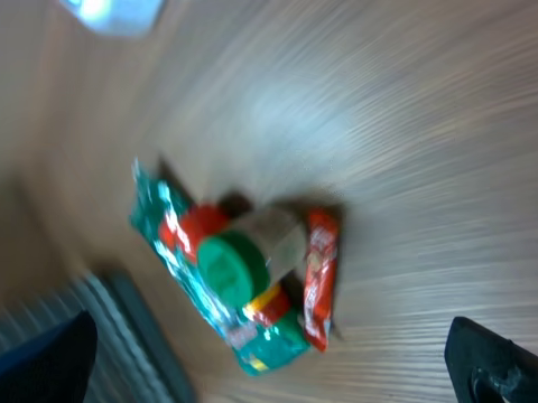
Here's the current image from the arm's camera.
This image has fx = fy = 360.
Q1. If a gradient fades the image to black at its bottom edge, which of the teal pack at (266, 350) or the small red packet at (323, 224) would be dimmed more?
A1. the teal pack

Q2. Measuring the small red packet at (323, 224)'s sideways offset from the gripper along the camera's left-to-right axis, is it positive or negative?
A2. positive

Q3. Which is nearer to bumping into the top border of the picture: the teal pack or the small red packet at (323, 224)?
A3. the small red packet

